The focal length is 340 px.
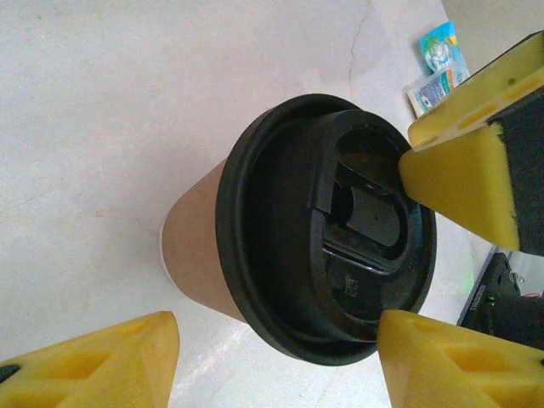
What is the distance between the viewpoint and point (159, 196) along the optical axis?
173 millimetres

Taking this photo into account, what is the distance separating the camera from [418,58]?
0.389 metres

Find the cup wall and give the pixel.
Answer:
(191, 246)

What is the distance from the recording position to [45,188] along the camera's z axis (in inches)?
5.62

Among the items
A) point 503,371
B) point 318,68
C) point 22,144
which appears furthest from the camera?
point 318,68

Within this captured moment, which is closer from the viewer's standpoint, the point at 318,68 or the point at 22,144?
the point at 22,144

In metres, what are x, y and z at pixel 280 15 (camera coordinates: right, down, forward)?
(0.006, -0.144, 0.254)

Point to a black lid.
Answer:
(327, 246)

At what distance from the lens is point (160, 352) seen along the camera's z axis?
0.266ft

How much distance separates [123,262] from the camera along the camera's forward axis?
157 millimetres

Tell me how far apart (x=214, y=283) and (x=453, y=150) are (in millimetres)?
82

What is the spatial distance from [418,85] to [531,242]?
33.3cm

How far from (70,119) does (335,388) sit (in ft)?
0.731

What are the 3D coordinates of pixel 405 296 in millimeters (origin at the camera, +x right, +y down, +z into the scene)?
(44, 31, 110)

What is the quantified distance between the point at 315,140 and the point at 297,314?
4.5 centimetres

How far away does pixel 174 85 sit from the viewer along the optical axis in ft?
0.619

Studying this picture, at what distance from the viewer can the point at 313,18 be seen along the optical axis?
278mm

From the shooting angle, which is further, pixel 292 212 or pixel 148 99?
pixel 148 99

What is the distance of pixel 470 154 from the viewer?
8.4 centimetres
